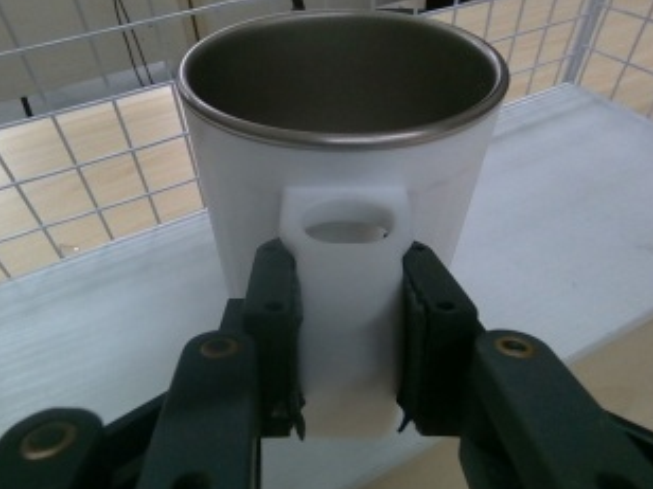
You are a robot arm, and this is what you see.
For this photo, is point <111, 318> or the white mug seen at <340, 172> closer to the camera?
white mug seen at <340, 172>
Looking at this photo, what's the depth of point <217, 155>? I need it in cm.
10.8
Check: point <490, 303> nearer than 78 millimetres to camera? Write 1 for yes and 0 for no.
0
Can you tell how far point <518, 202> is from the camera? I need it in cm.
23.6
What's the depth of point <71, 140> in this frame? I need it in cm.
31.7
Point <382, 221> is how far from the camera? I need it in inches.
3.8
